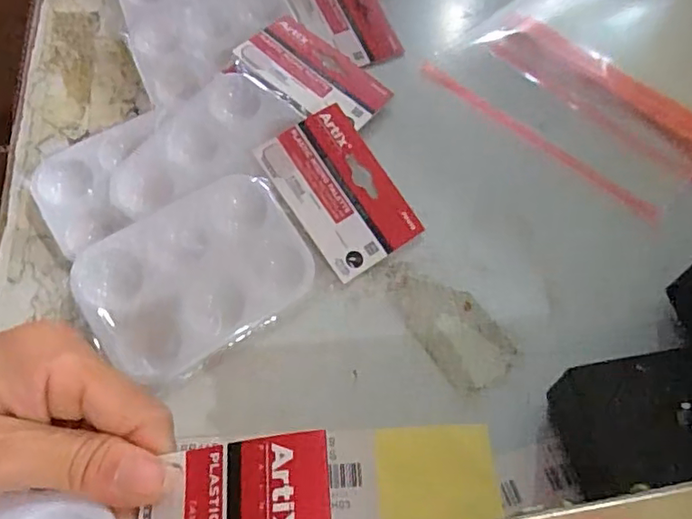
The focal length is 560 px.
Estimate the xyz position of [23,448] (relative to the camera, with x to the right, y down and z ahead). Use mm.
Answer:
(-95, 55, 164)

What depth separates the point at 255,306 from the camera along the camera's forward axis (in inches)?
12.75

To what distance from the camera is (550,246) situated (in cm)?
35.4

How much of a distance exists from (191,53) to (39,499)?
33.2 cm

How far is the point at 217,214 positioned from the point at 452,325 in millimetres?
153

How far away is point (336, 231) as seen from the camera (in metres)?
0.344

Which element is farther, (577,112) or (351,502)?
(577,112)

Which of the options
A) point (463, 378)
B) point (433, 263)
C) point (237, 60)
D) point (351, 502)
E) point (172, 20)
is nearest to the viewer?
point (351, 502)

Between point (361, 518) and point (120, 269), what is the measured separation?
18.4 cm

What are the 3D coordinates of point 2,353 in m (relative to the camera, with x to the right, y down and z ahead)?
(-0.103, 0.028, 0.167)

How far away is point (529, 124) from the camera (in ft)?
1.328

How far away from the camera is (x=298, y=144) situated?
0.351 meters

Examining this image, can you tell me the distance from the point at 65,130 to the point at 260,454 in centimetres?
32.9

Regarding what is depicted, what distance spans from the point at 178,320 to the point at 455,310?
15.9cm

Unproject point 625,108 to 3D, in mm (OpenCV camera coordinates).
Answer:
(197, -106, 403)

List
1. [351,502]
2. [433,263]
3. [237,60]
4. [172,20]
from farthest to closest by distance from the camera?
1. [172,20]
2. [237,60]
3. [433,263]
4. [351,502]

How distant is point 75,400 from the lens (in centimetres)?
17.5

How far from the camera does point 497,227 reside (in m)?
0.363

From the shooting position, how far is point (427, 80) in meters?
0.425

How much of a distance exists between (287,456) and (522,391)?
0.182 m

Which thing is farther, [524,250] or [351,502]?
[524,250]

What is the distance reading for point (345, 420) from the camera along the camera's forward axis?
0.984 ft

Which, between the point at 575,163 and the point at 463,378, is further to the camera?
the point at 575,163
